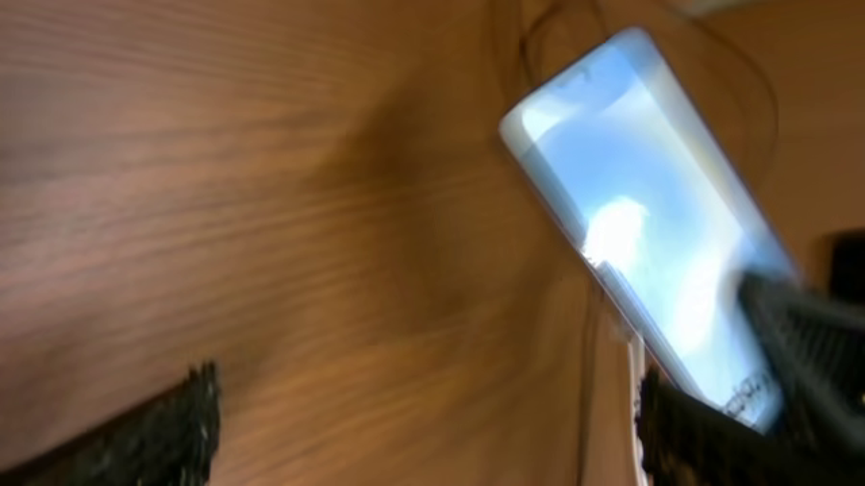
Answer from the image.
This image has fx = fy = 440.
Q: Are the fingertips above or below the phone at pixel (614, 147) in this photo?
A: below
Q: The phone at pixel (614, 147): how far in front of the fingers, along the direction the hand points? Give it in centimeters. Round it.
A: 8
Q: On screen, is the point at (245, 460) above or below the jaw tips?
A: below
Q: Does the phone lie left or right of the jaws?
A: right
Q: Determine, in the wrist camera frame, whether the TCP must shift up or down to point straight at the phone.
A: up
